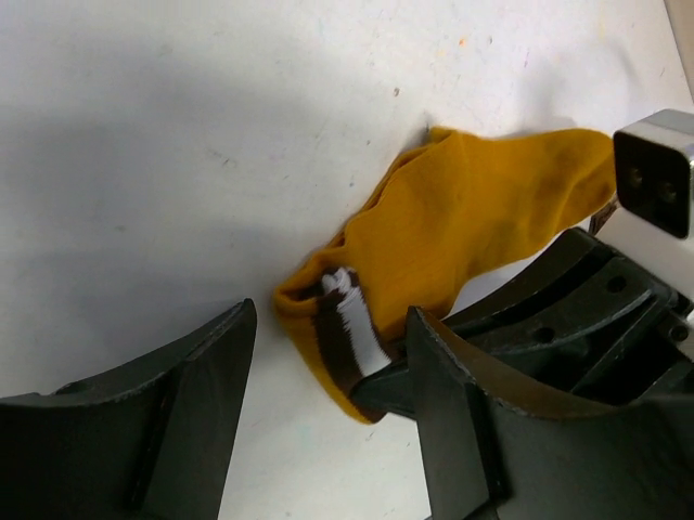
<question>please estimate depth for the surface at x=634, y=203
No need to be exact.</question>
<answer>Around 19 centimeters.</answer>
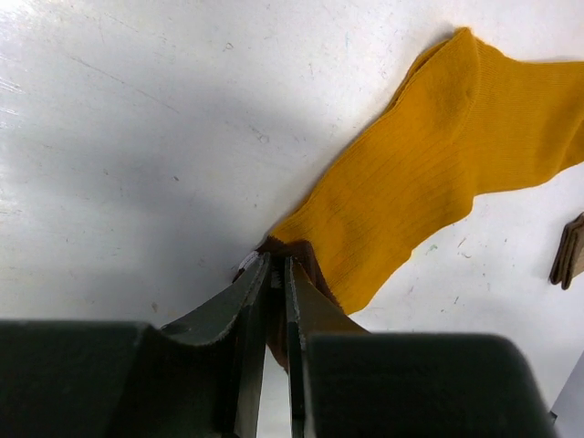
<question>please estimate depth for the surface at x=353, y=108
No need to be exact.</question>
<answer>Around 15 centimeters.</answer>
